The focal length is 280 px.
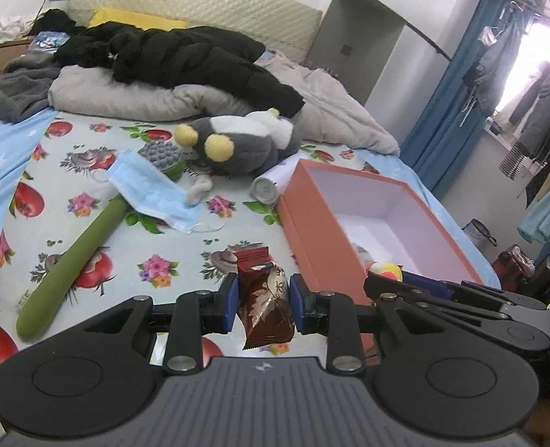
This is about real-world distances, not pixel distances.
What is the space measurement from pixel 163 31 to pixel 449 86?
247.8cm

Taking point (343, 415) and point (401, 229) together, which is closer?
point (343, 415)

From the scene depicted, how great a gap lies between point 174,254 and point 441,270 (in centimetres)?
52.5

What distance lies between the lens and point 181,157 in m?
0.526

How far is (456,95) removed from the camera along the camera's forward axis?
6.420ft

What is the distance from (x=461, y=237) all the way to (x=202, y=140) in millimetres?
890

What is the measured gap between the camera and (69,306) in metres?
0.273

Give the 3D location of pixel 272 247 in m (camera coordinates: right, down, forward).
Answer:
(-0.005, 0.042, 0.495)

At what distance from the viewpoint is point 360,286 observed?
0.335m

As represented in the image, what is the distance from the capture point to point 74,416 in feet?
0.112

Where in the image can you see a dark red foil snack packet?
[264, 298]

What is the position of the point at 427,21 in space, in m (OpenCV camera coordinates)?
(1.221, -1.562, 1.521)

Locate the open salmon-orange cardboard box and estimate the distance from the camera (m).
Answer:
[315, 238], 0.444 m

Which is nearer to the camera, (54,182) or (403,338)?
(403,338)

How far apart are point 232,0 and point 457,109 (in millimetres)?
2045

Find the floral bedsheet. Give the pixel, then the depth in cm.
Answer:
[176,238], 42.8 cm

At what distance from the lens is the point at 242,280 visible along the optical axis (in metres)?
0.145

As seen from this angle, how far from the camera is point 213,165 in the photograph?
1.935ft

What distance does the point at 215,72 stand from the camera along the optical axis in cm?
67.4

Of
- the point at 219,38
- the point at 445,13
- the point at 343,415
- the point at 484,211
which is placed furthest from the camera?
the point at 484,211
